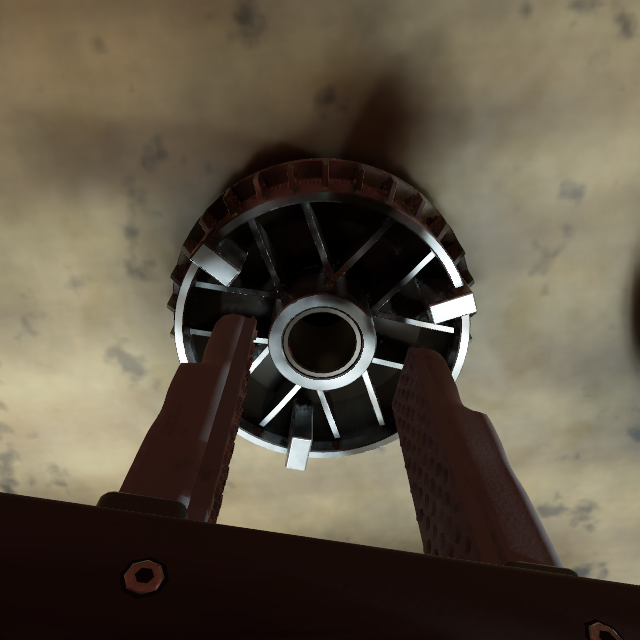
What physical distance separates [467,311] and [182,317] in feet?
0.277

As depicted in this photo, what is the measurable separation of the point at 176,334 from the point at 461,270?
0.094 metres

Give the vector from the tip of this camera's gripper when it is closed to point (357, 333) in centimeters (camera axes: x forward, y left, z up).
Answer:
(0.9, -0.9, 0.8)

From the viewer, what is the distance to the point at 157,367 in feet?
0.670

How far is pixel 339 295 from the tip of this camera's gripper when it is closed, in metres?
0.020

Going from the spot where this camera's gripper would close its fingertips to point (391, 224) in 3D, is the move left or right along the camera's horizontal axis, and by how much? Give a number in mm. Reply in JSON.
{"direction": "right", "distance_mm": 19}

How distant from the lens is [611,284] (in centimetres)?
19.1

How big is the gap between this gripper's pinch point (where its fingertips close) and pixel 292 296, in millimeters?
23

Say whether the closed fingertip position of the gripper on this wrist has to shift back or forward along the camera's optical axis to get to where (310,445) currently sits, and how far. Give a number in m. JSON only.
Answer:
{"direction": "forward", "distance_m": 0.023}

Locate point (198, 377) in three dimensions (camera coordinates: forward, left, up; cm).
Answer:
(11.3, 2.5, -1.2)

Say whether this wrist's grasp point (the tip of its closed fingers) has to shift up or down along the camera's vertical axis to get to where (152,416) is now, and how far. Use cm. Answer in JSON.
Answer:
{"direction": "down", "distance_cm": 2.6}

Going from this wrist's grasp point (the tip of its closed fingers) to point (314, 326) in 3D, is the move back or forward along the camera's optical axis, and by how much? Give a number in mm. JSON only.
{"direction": "forward", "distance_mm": 44}

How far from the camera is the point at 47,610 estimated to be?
0.050 metres

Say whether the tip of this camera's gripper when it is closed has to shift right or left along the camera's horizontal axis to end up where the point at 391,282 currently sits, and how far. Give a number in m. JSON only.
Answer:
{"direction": "right", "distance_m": 0.021}

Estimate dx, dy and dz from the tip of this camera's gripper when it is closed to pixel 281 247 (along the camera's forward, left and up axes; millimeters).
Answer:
(20, 14, 35)

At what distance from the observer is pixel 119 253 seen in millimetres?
186

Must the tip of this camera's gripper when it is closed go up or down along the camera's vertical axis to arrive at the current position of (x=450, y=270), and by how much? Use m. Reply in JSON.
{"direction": "up", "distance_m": 0.027}

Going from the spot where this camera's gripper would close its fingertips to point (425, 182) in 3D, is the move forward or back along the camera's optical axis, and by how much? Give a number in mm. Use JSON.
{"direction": "forward", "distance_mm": 24}

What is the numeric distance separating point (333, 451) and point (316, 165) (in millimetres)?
94

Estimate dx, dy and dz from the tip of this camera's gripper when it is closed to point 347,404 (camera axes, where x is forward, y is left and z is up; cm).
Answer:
(4.1, -0.8, -1.8)
